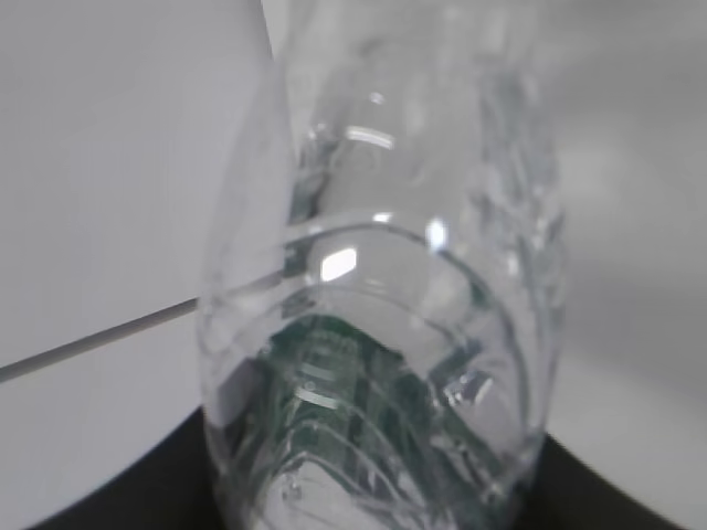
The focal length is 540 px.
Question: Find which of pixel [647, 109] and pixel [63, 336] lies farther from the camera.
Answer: pixel [63, 336]

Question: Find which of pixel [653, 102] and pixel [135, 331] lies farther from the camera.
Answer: pixel [135, 331]

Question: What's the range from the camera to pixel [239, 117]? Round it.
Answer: 37 cm

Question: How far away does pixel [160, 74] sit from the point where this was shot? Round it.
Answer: 34 cm

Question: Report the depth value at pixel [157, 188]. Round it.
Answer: 34 cm

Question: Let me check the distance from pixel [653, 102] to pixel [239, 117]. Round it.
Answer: 26 cm

